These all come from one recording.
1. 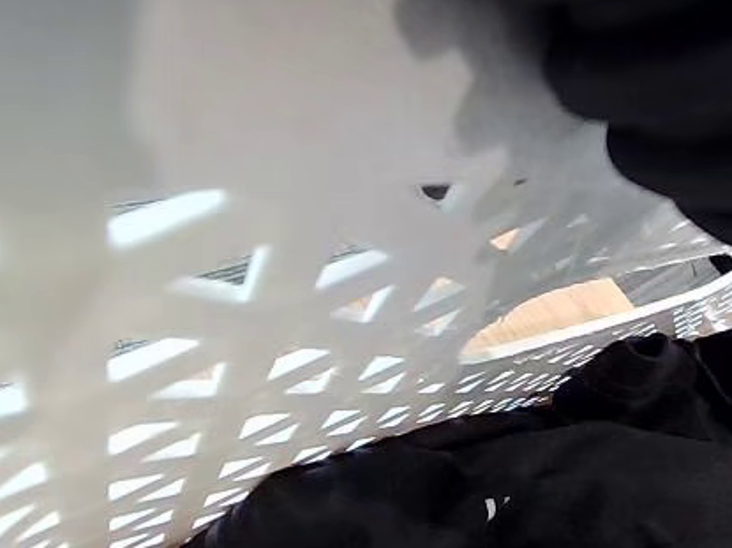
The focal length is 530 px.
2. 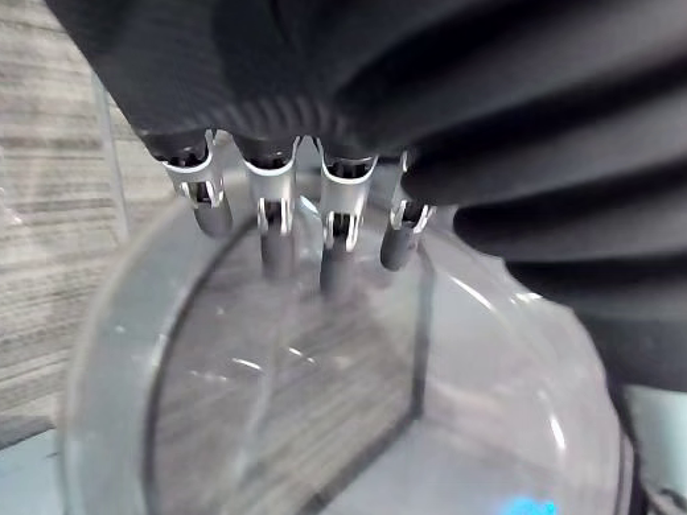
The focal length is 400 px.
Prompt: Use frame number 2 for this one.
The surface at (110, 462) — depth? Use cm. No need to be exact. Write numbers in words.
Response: fifteen centimetres

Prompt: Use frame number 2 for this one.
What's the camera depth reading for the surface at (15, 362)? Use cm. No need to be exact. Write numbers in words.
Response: fifty-one centimetres

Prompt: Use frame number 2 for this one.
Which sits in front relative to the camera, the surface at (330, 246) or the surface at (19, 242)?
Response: the surface at (330, 246)

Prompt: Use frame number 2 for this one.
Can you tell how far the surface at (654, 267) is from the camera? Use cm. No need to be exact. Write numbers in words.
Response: six centimetres

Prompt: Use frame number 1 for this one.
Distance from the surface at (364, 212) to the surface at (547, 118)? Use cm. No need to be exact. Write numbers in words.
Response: three centimetres

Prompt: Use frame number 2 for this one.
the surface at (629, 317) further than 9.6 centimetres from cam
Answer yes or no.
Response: no

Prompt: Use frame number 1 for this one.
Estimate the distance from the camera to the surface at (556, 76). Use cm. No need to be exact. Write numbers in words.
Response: six centimetres

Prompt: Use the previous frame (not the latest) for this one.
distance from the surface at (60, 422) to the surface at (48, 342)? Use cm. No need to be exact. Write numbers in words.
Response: two centimetres

